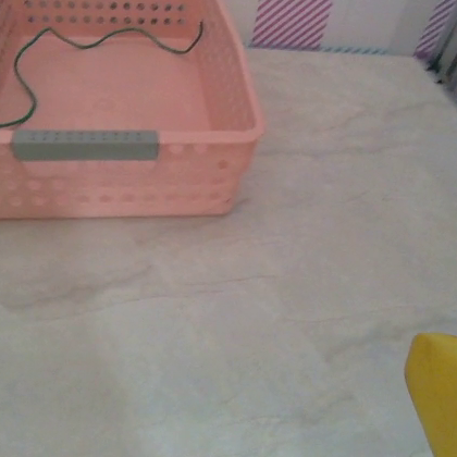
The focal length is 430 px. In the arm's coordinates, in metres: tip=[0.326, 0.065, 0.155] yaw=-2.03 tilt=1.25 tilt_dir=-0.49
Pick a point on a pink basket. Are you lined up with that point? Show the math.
Pink basket: at (81, 185)
Spot straight below the gripper: below the image
Error right in the image ≈ -0.061 m
Error up in the image ≈ 0.156 m
Image right, in the arm's axes = (cos(yaw), sin(yaw)) = (cos(-2.03), sin(-2.03)) = (-0.443, -0.896)
Image up, in the arm's axes = (-sin(yaw), cos(yaw)) = (0.896, -0.443)
Move = error right × image right + error up × image up = -0.061 × (-0.443, -0.896) + 0.156 × (0.896, -0.443) = (0.167, -0.014) m
New position = tip + move = (0.326, 0.065) + (0.167, -0.014) = (0.493, 0.051) m
Length of the move = √(0.167² + (-0.014)²) = 0.168 m
Lined up (within 0.02 m)? 0.168 ≥ 0.02, so no
